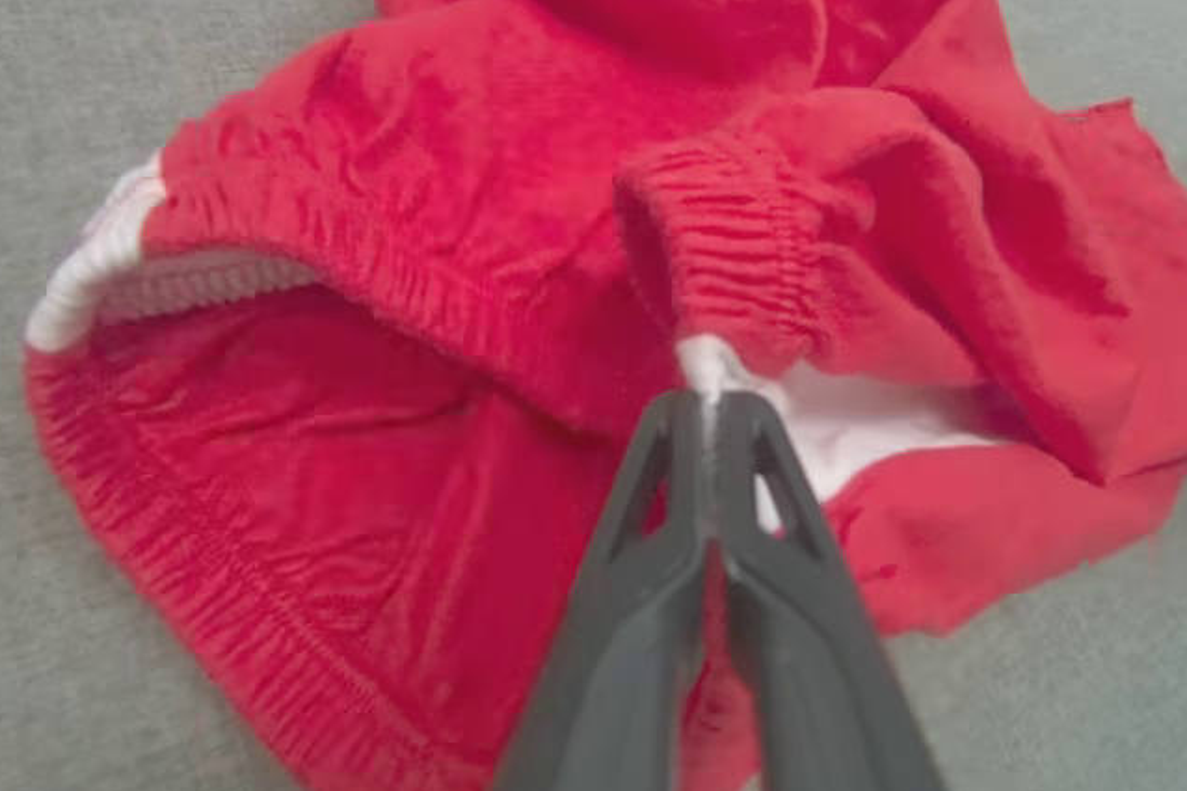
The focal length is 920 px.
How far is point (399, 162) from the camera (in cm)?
15.8
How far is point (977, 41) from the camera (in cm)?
20.3
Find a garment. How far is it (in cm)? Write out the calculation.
Position in the image: (503, 168)
Edge pixels: (96, 536), (1023, 89)
Size in the image = √((1023 - 96)² + (536 - 89)²) = 1029 px
Real size ≈ 19.3 cm
Distance from the camera = focal length · real size / size in the image = 920 · 19.3 / 1029 = 17.3 cm
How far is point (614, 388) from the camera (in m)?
0.156
